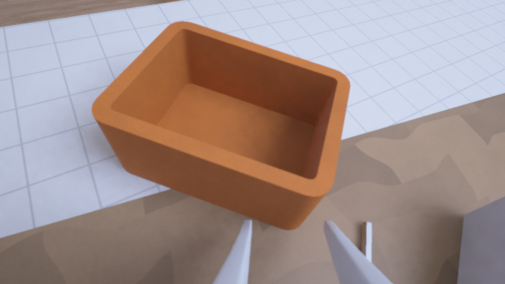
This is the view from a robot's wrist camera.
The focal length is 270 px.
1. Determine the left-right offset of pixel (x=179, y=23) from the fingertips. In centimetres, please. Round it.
left by 6cm
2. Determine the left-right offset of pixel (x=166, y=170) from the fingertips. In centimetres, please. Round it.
left by 6cm
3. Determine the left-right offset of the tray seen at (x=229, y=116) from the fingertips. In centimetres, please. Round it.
left by 3cm
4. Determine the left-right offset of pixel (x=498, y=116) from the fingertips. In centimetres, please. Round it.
right by 18cm
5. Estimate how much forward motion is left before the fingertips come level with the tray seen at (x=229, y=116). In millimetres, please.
around 68mm
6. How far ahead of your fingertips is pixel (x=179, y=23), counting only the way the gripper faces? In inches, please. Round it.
around 2in
